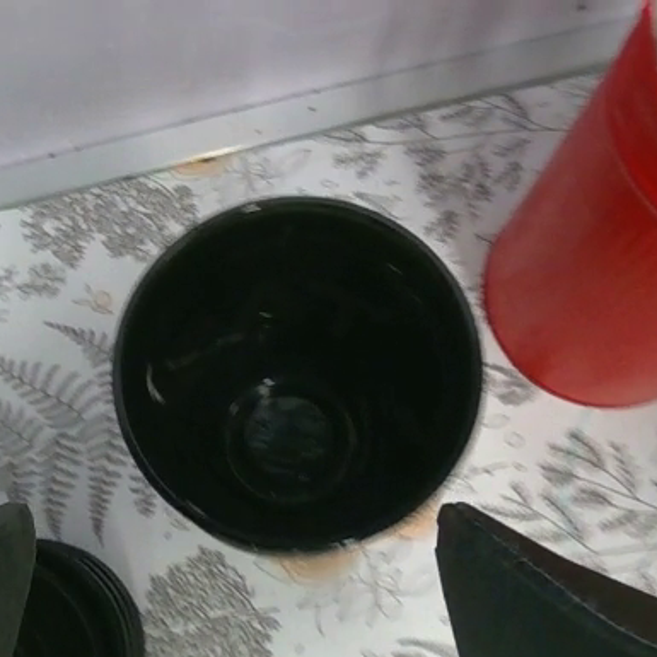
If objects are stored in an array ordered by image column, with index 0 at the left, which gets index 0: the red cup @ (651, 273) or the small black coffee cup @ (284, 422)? the small black coffee cup
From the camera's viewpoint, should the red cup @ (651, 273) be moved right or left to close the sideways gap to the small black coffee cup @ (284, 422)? left
